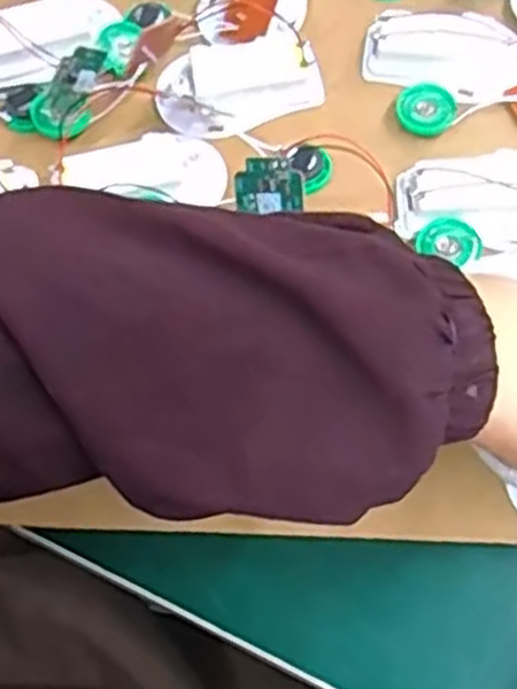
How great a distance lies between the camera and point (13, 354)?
193 mm

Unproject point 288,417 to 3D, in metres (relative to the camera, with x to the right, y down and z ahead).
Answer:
(0.008, 0.018, 0.212)

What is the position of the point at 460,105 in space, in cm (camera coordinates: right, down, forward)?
(9.8, -11.6, 41.9)

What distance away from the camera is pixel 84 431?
7.82 inches

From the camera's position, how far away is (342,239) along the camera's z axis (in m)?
0.23

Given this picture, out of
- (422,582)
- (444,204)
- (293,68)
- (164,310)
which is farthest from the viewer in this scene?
(293,68)

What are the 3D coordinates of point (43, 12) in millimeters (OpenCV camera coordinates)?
(-109, -168, 451)

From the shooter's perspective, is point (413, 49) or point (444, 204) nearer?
point (444, 204)

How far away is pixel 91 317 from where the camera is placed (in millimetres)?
198

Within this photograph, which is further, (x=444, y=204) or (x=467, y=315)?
(x=444, y=204)

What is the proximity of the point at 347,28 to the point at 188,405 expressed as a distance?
314mm

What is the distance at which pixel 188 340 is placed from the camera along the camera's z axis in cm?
20.6

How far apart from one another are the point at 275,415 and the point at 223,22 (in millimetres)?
292

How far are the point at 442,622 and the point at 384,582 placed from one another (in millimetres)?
26

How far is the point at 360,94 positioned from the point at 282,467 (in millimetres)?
276

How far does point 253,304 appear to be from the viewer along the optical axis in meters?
0.21

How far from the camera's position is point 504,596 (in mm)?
318

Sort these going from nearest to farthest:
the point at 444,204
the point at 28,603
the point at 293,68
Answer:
the point at 444,204, the point at 293,68, the point at 28,603

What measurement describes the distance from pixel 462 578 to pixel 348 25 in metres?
0.29

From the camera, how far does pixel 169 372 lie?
0.671 ft

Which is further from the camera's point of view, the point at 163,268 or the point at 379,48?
the point at 379,48

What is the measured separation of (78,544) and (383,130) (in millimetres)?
242

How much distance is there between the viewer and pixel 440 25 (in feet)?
1.40
